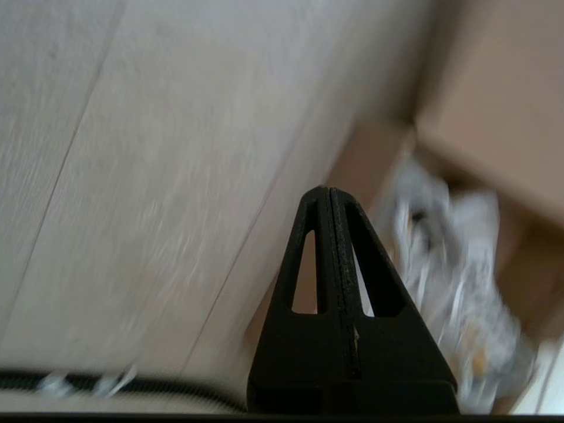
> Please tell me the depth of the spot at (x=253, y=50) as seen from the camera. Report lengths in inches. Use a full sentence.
The spot at (x=253, y=50) has a depth from the camera of 15.5 inches.
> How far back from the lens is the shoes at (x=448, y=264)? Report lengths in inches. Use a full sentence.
The z-distance from the camera to the shoes at (x=448, y=264) is 15.7 inches.
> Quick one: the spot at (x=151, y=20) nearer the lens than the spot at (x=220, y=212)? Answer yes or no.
yes
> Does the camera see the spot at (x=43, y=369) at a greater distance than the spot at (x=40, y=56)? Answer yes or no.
yes
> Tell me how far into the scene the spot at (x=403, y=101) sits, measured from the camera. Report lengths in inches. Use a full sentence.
Measured from the camera, the spot at (x=403, y=101) is 17.7 inches away.
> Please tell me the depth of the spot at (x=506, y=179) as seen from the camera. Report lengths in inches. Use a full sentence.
Along the camera's viewing axis, the spot at (x=506, y=179) is 14.5 inches out.
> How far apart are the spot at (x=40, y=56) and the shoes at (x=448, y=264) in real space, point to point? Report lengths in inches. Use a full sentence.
The straight-line distance between the spot at (x=40, y=56) and the shoes at (x=448, y=264) is 17.4 inches.
